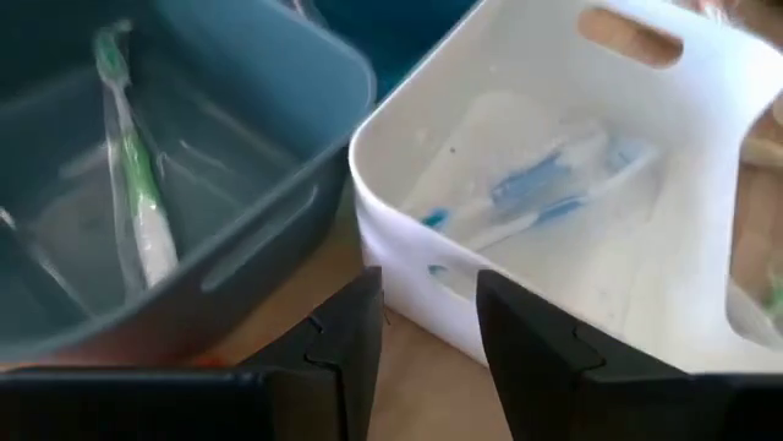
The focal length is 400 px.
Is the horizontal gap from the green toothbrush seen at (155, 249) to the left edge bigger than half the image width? no
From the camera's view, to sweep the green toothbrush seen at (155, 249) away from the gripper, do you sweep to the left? yes
